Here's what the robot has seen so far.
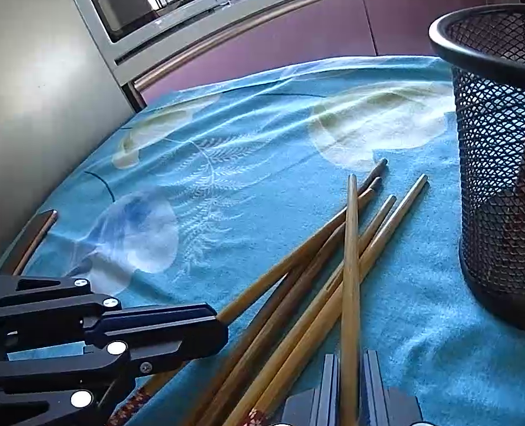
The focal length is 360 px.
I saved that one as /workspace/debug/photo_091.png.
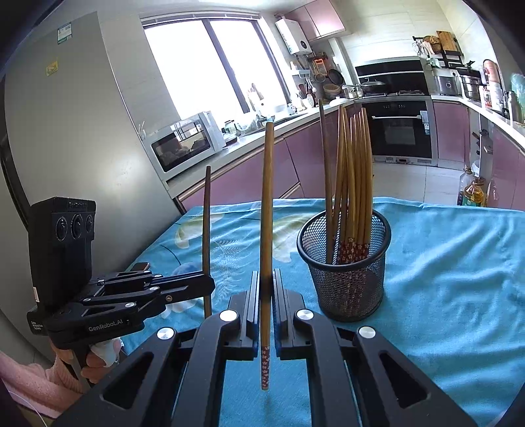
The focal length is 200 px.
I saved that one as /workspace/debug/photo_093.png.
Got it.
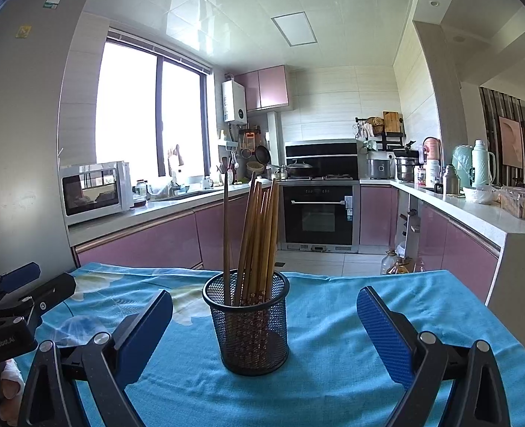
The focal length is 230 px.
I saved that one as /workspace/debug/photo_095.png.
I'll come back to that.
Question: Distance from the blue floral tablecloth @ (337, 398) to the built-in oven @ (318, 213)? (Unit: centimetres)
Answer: approximately 231.2cm

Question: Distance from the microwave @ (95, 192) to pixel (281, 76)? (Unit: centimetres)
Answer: approximately 253.0cm

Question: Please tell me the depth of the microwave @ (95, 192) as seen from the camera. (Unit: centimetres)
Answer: approximately 83.8cm

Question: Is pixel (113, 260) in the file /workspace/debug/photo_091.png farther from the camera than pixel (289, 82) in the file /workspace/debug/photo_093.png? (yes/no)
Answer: no

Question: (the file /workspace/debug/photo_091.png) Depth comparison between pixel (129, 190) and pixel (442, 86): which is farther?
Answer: pixel (129, 190)

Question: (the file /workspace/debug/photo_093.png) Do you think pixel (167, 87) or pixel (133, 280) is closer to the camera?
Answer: pixel (133, 280)

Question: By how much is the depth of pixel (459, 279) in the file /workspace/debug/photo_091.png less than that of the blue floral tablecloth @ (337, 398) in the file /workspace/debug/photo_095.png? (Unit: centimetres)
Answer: 2.6cm

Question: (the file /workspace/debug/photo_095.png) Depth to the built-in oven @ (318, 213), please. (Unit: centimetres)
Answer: approximately 240.0cm

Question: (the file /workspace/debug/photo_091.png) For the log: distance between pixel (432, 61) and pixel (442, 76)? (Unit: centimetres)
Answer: approximately 2.6cm

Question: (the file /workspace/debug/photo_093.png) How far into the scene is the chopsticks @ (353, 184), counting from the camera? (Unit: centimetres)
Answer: approximately 18.5cm

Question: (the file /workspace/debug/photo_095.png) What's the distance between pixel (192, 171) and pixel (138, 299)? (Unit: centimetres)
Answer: approximately 215.3cm

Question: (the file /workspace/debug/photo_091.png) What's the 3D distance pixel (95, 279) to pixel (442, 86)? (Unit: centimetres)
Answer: approximately 30.6cm

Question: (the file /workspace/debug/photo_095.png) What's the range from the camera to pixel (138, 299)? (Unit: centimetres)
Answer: approximately 36.7cm

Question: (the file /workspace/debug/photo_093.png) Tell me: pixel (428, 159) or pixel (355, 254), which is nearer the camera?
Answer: pixel (355, 254)

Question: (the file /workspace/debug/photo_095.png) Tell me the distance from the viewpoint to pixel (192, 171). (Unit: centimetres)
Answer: approximately 236.6cm

